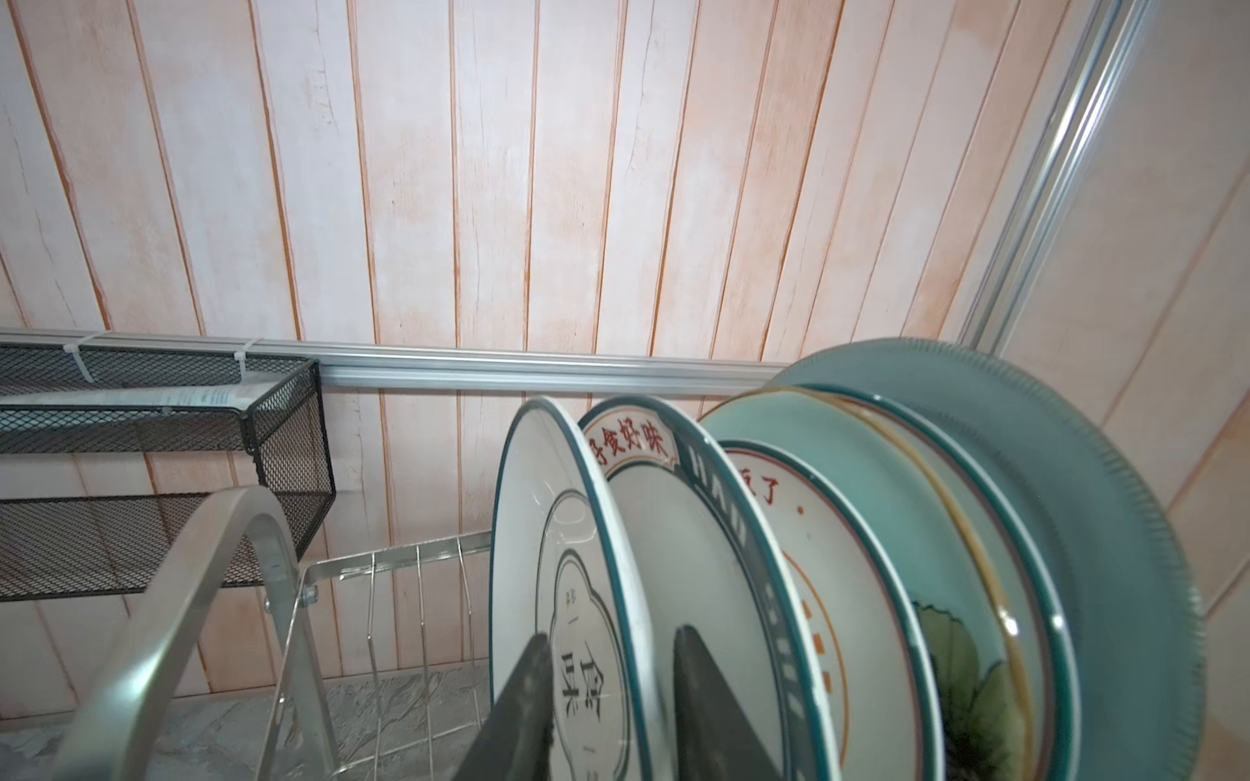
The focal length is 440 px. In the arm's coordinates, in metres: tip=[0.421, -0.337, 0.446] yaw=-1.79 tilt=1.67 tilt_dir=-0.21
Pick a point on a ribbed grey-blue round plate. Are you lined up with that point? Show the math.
Ribbed grey-blue round plate: pixel (1091, 513)
Where the gripper would land, going straight down: (608, 656)
Gap right in the image ≈ 0.162 m
Gap up in the image ≈ 0.053 m
Image right, in the arm's axes = (cos(yaw), sin(yaw)) = (cos(-1.79), sin(-1.79)) = (-0.217, -0.976)
Image up, in the arm's axes = (-sin(yaw), cos(yaw)) = (0.976, -0.217)
Move = gap right * image right + gap up * image up = 0.162 * (-0.217, -0.976) + 0.053 * (0.976, -0.217) = (0.017, -0.170) m
Target = tip + move = (0.421, -0.337) + (0.017, -0.170) = (0.438, -0.507) m
Length of the move = sqrt(0.017^2 + (-0.170)^2) = 0.171 m
Lined up (within 0.02 m)? 0.171 >= 0.02, so no
